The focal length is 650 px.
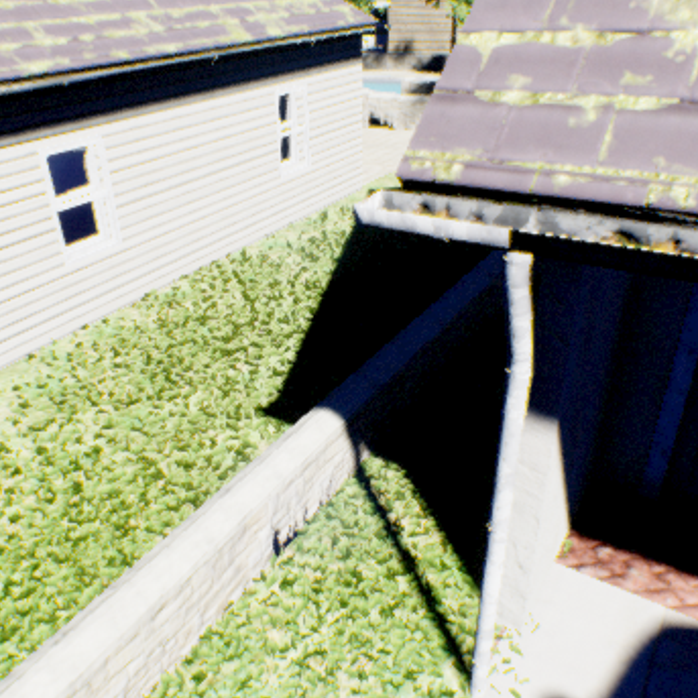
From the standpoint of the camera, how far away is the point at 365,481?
20.5ft

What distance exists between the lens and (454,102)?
2.98m

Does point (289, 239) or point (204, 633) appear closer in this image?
point (204, 633)

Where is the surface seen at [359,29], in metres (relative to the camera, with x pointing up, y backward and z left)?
(6.49, -13.26, -0.15)

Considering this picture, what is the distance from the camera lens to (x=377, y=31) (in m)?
13.4

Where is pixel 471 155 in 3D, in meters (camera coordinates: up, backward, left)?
(0.83, -2.83, -0.51)

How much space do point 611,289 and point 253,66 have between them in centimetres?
865

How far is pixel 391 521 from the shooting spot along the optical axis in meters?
5.87

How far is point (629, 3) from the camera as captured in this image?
2.87 metres

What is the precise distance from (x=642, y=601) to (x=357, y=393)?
9.27ft

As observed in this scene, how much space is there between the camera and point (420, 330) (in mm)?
7260

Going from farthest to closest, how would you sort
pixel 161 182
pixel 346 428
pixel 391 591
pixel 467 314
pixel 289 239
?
pixel 289 239 > pixel 161 182 > pixel 467 314 > pixel 346 428 > pixel 391 591

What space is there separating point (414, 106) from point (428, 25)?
21356 millimetres

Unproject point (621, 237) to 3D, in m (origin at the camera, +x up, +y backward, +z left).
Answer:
(0.44, -2.61, -1.04)

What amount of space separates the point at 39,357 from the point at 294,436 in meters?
4.82

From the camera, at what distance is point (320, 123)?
1318cm

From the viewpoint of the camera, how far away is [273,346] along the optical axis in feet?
28.0

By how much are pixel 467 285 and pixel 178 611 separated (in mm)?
5323

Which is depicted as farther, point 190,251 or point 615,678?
point 190,251

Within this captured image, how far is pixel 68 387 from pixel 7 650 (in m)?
3.79

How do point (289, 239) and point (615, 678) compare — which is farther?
point (289, 239)

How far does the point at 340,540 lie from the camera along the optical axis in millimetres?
5598

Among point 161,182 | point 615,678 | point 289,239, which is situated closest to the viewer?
point 615,678
